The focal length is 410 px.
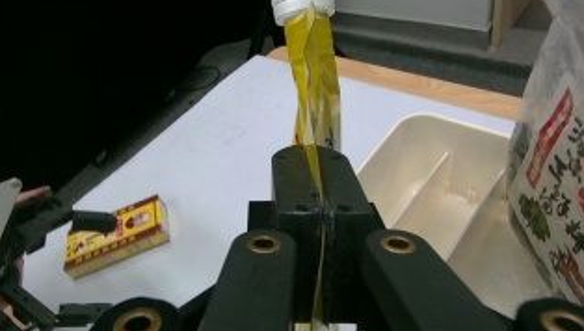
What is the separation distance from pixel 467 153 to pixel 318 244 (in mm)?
314

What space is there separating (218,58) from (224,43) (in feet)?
0.48

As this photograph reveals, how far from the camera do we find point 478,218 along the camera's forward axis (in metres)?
0.33

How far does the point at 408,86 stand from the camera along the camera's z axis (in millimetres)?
558

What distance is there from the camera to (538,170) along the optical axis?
25.2cm

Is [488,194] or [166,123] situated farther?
[166,123]

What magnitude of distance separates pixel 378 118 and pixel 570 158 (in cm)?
30.0

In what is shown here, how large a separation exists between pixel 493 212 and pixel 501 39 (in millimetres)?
1390

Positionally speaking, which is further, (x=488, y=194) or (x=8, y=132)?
(x=8, y=132)

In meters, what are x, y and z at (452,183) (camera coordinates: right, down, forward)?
(0.152, 0.016, 0.394)

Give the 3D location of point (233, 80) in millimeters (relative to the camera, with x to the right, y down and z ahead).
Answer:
(-97, -140, 658)

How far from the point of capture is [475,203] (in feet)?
1.28

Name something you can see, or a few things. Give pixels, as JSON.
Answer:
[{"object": "small yellow-and-red box", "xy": [118, 233]}, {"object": "cream divided tray", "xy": [424, 177]}]

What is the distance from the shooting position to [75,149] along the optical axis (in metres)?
1.44

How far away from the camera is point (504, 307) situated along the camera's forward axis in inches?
12.85

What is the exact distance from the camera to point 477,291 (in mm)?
341

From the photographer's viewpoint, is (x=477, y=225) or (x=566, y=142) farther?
(x=477, y=225)

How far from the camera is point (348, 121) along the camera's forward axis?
0.52 m
